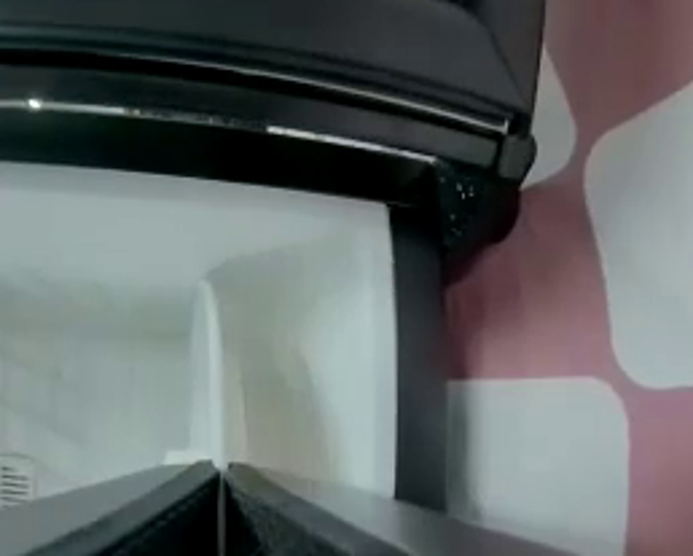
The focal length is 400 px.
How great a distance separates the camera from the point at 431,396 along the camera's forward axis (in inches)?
5.47

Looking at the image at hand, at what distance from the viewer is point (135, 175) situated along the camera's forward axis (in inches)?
4.21

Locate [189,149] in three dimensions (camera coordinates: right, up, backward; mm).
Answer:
(-44, 38, -108)

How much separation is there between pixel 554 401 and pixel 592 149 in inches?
3.14

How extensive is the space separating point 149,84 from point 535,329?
13.9 centimetres

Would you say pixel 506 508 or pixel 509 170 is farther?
pixel 506 508

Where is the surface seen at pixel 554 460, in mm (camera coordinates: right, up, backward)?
(70, -58, -128)

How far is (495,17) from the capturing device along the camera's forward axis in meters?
0.092

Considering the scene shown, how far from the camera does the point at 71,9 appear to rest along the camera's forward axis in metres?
0.056

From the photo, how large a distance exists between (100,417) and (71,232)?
0.656 feet

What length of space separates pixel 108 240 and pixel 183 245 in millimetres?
28

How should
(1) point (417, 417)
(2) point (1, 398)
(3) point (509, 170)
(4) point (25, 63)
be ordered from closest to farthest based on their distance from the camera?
(4) point (25, 63)
(3) point (509, 170)
(1) point (417, 417)
(2) point (1, 398)

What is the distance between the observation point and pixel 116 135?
0.311 feet

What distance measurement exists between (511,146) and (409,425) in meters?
0.089

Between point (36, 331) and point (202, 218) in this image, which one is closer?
point (202, 218)

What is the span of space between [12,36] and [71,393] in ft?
0.908

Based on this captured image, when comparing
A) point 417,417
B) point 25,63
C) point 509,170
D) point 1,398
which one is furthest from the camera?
point 1,398

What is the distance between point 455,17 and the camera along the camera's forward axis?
0.088 m

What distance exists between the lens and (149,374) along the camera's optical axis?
27.8cm

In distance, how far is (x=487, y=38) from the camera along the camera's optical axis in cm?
9.3

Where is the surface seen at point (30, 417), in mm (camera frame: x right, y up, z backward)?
(-226, -108, -231)

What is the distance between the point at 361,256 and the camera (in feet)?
0.463

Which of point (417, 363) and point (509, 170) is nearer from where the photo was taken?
point (509, 170)
